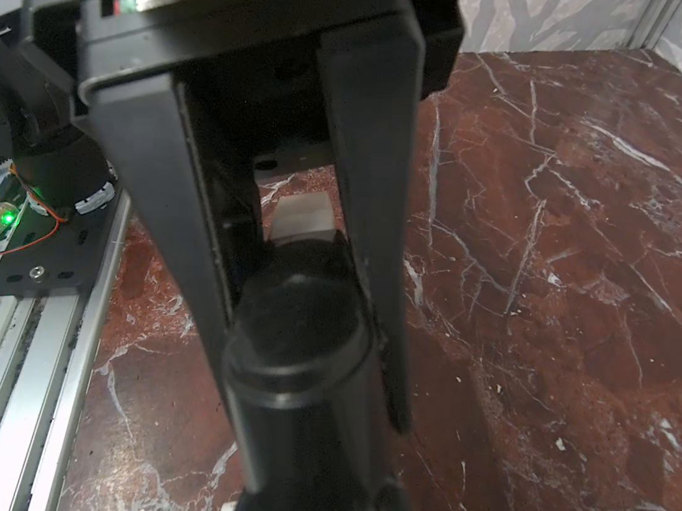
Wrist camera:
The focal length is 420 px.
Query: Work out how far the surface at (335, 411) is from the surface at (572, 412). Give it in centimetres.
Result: 27.3
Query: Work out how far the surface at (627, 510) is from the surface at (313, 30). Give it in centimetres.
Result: 29.5
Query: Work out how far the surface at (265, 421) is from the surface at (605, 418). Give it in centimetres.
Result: 29.0
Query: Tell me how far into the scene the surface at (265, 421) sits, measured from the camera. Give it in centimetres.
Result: 6.7
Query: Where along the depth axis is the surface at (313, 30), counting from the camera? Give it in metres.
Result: 0.079
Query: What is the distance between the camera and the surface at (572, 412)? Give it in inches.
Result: 11.3
